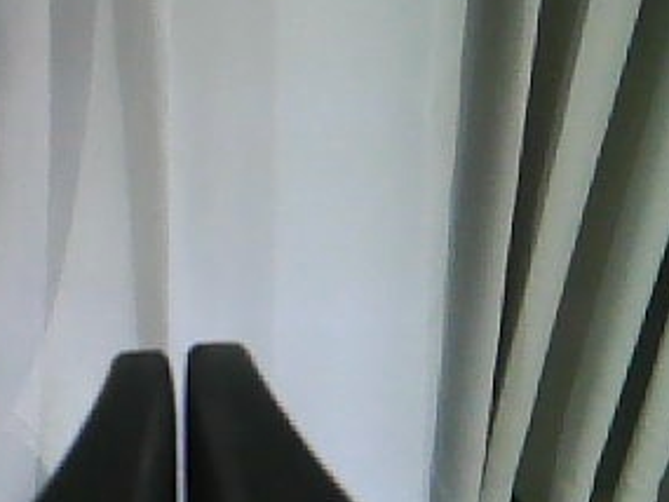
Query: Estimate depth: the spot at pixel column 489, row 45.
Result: 39 inches.
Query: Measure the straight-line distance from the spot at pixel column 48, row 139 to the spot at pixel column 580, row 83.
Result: 18 inches.
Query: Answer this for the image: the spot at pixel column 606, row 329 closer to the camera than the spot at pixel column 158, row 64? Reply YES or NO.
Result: NO.
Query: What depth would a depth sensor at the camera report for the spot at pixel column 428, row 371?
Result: 40 inches.
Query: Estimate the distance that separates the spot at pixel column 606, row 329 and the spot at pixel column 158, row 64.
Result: 23 inches.
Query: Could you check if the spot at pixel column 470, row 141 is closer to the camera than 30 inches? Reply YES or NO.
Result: NO.
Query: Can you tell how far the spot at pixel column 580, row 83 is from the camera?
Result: 40 inches.
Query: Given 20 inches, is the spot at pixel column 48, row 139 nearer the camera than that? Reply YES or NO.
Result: NO.
